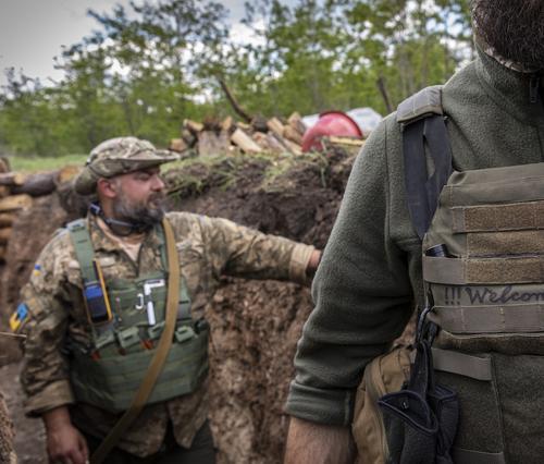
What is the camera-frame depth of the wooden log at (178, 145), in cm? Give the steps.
Edges: (169, 147), (188, 147)
True size across the view ≈ 31.1 cm
Size in the image = 188 - 169 = 19 px
Focal length ≈ 540 px
Distance = focal length · true size / size in the image = 540 · 31.1 / 19 = 883.9 cm
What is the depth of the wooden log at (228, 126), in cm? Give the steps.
Edges: (228, 115), (228, 133)
True size across the view ≈ 26.2 cm
Size in the image = 133 - 115 = 18 px
Distance = focal length · true size / size in the image = 540 · 26.2 / 18 = 786.0 cm
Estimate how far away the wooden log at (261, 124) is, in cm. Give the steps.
Edges: (251, 125), (268, 125)
True size across the view ≈ 25.6 cm
Size in the image = 268 - 251 = 17 px
Distance = focal length · true size / size in the image = 540 · 25.6 / 17 = 813.2 cm
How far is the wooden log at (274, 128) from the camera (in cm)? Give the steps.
Edges: (269, 118), (282, 137)
True size across the view ≈ 34.8 cm
Size in the image = √((282 - 269)² + (137 - 118)²) = 23 px
Distance = focal length · true size / size in the image = 540 · 34.8 / 23 = 817.0 cm
